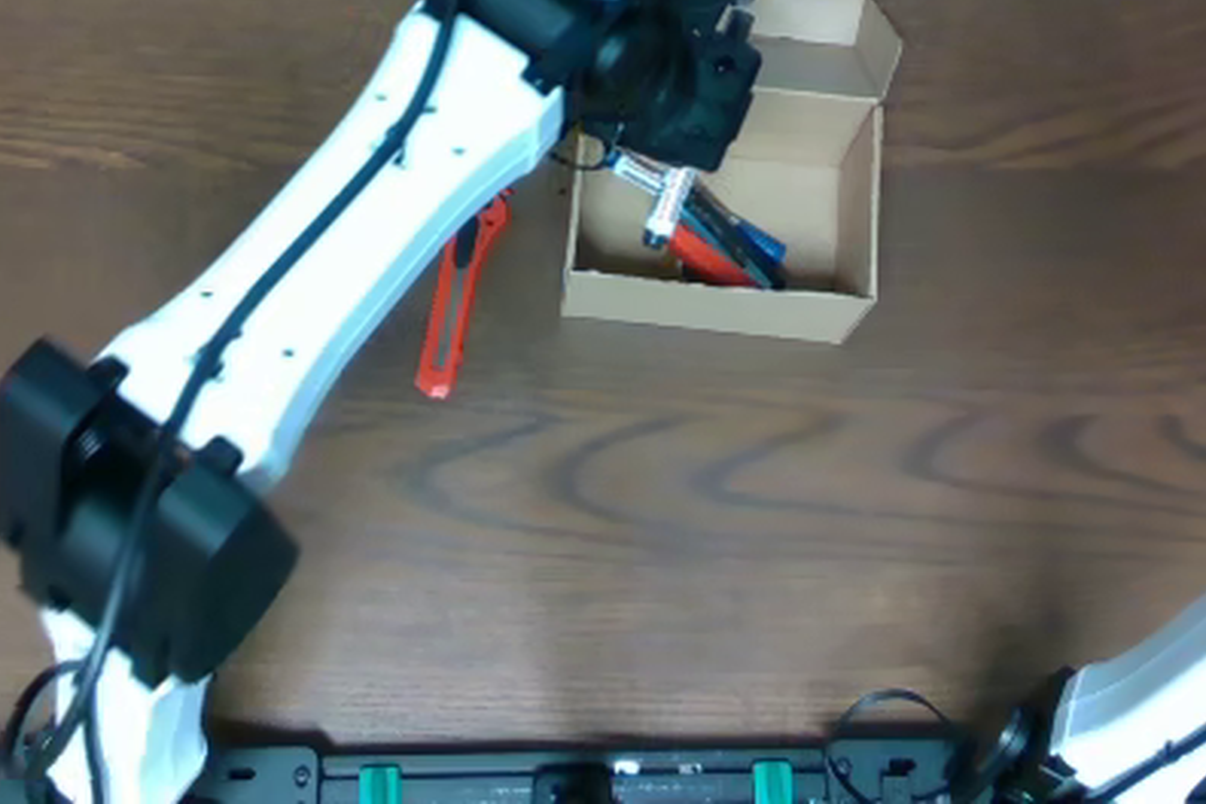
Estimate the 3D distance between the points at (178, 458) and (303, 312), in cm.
9.7
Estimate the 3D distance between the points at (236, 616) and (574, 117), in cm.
22.1
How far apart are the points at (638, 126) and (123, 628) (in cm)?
32.0
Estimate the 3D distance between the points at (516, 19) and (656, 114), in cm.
16.5
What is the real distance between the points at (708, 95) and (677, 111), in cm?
1.7
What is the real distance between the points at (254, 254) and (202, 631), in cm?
12.8
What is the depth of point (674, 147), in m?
0.667
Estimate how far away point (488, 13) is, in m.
0.496
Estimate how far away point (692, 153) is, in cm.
66.2
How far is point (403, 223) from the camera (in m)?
0.470
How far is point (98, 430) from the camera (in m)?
0.504
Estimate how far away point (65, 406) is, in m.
0.438
